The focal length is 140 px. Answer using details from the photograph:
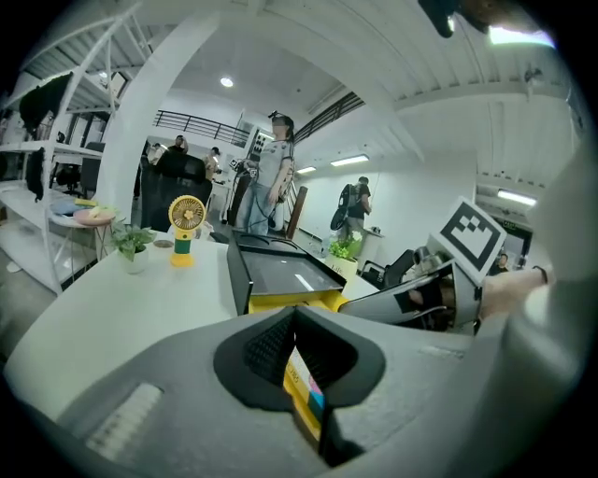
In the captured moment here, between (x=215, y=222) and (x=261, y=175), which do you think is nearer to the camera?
(x=261, y=175)

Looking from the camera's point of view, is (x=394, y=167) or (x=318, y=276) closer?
(x=318, y=276)

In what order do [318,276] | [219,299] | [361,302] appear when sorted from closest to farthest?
[361,302]
[219,299]
[318,276]

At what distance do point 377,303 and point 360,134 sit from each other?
132.54 inches

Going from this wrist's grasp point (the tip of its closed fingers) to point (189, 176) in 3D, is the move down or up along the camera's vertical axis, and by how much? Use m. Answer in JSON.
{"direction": "up", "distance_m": 0.482}

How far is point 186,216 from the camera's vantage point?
0.815ft

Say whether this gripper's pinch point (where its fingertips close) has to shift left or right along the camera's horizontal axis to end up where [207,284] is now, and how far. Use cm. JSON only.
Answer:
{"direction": "left", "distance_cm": 18.8}

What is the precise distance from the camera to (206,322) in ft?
0.554

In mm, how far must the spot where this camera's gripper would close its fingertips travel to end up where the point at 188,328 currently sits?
176

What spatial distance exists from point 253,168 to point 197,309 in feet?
4.305

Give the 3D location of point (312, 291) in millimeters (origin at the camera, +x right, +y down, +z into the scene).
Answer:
(27, 94, 234)

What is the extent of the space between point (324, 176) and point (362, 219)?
2860mm

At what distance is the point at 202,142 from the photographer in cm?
487.0

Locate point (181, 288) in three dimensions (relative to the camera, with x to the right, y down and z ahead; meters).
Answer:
(-0.209, 0.094, 0.206)

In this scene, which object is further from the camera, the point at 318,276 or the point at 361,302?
the point at 318,276

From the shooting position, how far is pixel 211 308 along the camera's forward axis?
198 mm

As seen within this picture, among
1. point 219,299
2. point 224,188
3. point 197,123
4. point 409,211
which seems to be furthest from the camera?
point 197,123

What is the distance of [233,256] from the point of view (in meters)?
0.289

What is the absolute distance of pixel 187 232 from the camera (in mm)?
264

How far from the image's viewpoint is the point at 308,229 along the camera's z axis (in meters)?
5.033

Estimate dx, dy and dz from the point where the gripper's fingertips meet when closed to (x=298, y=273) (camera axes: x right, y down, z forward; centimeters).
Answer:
(-0.5, 2.0, 17.4)

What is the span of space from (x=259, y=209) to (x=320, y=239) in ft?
10.820

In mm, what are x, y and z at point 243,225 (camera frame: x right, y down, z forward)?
(-527, -120, 1339)

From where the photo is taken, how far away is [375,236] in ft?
7.975

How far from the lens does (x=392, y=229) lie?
8.052 feet

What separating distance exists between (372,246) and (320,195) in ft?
9.330

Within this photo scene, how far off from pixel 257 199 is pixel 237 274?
1137mm
